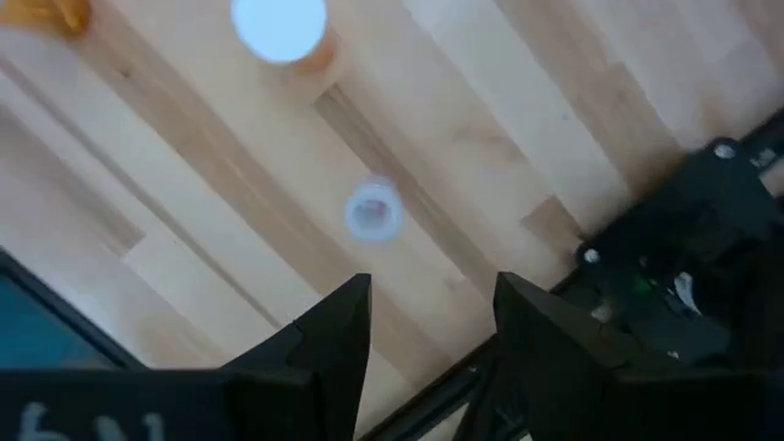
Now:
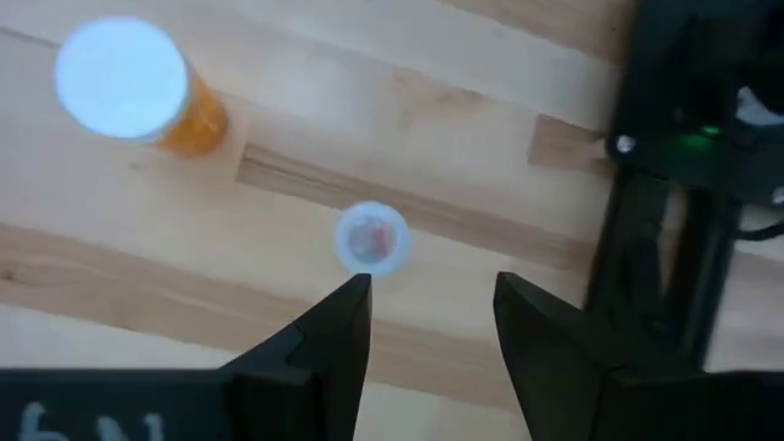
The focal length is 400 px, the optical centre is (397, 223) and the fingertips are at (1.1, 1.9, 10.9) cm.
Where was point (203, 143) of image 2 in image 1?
[306, 69]
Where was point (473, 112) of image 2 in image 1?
[509, 162]
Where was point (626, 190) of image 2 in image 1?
[571, 286]
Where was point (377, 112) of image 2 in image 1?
[440, 117]
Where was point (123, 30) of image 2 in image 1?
out of view
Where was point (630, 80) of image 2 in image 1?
[629, 214]
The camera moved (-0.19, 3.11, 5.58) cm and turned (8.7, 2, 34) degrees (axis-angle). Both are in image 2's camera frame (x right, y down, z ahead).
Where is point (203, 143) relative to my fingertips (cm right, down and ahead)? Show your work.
In image 1: (306, 69)
Lens distortion: small
Without the rotation = (306, 69) rotated by (-8.7, -2, -34) degrees = (243, 209)
Parallax in y = 209 - 143 = 66 px
Pixels from centre = 209 - 223 = -14 px
Depth = (focal length * move down - pixels from centre * move ahead) / parallax = (400 * 3.11 - (-14) * 5.58) / 66 = (1244 - (-78.12)) / 66 = 1322.12 / 66 = 20.0 cm
Right of the camera = (x - centre x) * depth / focal length = (203 - 397) * 20.0 / 400 = -9.7 cm
Down from the camera = (y - centre y) * depth / focal length = (143 - 223) * 20.0 / 400 = -4.0 cm
From the fingertips = (right, down, depth) - fingertips = (-9.7, -4.0, 20.0) - (1.1, 1.9, 10.9) = (-10.8, -5.9, 9.1) cm
Is that point where the fingertips would close? no
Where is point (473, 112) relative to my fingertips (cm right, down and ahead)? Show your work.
In image 1: (509, 162)
Lens distortion: small
Without the rotation = (509, 162) rotated by (-8.7, -2, -34) degrees = (458, 173)
Parallax in y = 173 - 112 = 61 px
Pixels from centre = 173 - 223 = -50 px
Depth = (focal length * move down - pixels from centre * move ahead) / parallax = (400 * 3.11 - (-50) * 5.58) / 61 = (1244 - (-279)) / 61 = 1523 / 61 = 25.0 cm
Right of the camera = (x - centre x) * depth / focal length = (473 - 397) * 25.0 / 400 = 4.8 cm
Down from the camera = (y - centre y) * depth / focal length = (112 - 223) * 25.0 / 400 = -6.9 cm
From the fingertips = (right, down, depth) - fingertips = (4.8, -6.9, 25.0) - (1.1, 1.9, 10.9) = (3.7, -8.8, 14.1) cm
Is that point where the fingertips would close? no
